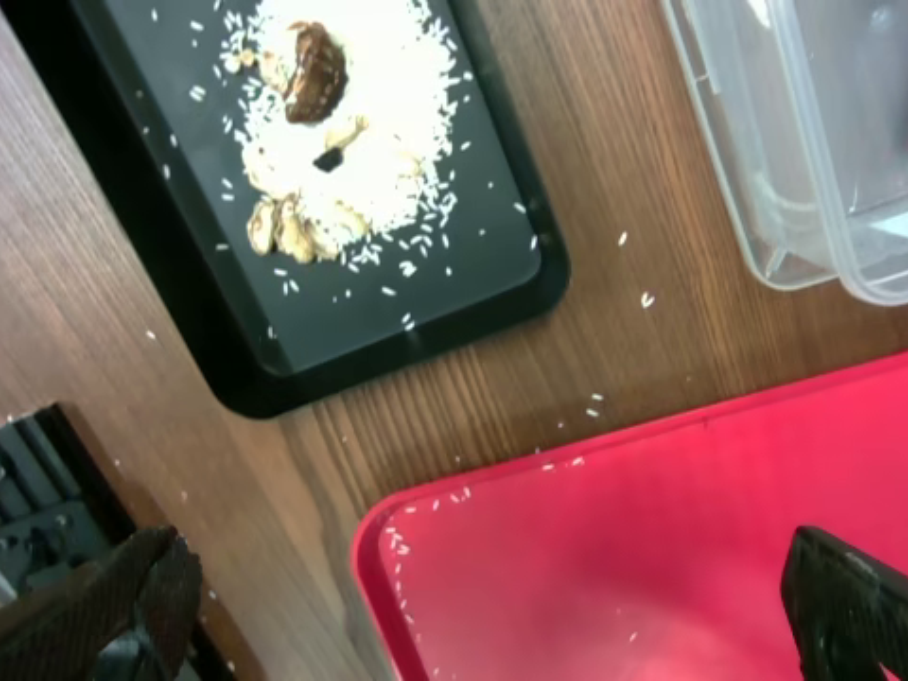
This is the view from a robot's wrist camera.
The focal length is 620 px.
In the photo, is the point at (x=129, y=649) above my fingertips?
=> No.
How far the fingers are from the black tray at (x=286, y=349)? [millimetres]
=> 268 millimetres, roughly.
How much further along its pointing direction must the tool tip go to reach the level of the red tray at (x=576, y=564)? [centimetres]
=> Approx. 20.6 centimetres.
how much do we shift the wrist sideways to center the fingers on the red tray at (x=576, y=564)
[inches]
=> Estimate: 2.0 inches right.
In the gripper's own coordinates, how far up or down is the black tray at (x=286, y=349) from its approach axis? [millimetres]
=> It's 80 millimetres down in the gripper's frame.
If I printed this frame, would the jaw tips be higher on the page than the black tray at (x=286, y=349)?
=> No.
